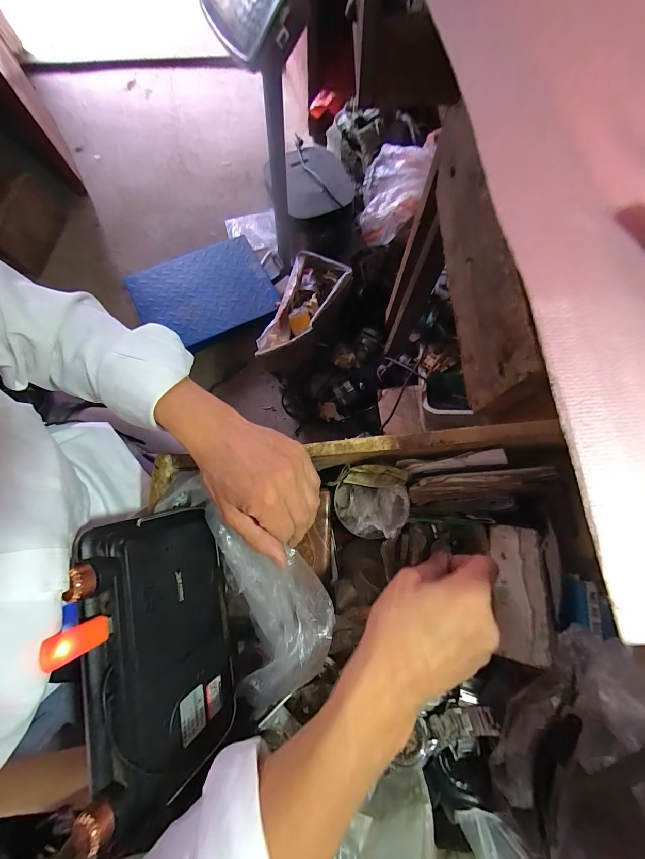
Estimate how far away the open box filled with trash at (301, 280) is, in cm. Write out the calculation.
Edge pixels: (313, 252), (265, 356)
Physical size ≈ 35.6 cm
Size in pixels = √((313 − 265)² + (356 − 252)²) = 115 px
Focal length ≈ 310 px
Distance = focal length × physical size / size in pixels = 310 × 35.6 / 115 = 96.0 cm
